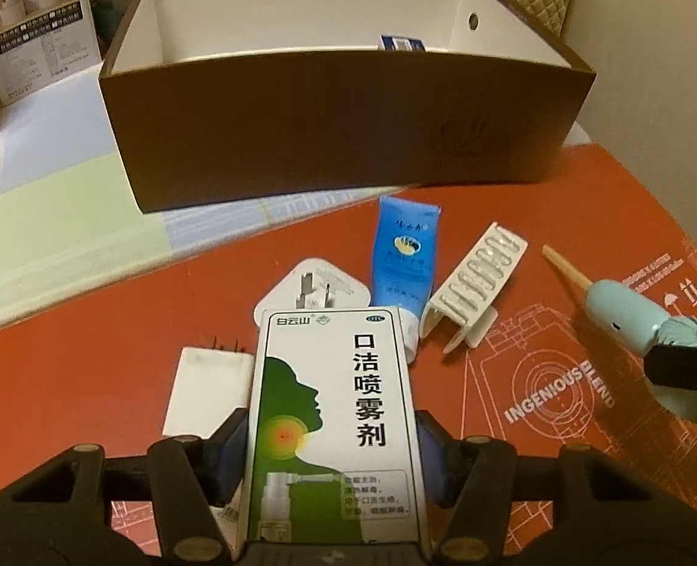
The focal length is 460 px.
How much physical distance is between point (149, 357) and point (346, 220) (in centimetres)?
16.3

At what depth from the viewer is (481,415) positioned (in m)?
0.25

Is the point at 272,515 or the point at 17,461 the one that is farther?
the point at 17,461

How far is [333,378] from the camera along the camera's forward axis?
149mm

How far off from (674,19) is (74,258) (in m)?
1.00

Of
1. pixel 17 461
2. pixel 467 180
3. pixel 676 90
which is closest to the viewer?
pixel 17 461

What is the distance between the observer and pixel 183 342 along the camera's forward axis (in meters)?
0.26

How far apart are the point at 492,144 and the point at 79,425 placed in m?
0.34

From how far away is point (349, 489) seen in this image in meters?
0.12

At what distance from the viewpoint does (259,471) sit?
124 mm

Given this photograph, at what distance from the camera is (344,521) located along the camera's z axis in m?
0.11

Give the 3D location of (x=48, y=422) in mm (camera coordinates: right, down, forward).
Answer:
(-174, 79, 214)

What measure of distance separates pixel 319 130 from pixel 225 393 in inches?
6.83

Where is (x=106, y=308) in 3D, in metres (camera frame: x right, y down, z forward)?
(-0.154, 0.015, 0.262)

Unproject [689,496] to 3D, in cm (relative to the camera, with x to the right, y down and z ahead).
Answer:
(23.4, 14.0, 21.8)

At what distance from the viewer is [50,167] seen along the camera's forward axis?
329 mm

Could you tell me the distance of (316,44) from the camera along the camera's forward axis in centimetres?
46.3

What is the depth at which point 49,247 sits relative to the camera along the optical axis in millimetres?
282

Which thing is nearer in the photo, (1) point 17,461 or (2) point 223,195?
(1) point 17,461

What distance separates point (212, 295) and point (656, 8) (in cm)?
94.2

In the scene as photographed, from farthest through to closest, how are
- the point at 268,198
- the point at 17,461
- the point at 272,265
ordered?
the point at 268,198
the point at 272,265
the point at 17,461

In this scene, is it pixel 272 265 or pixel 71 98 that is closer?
pixel 272 265

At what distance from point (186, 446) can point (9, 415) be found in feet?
0.67
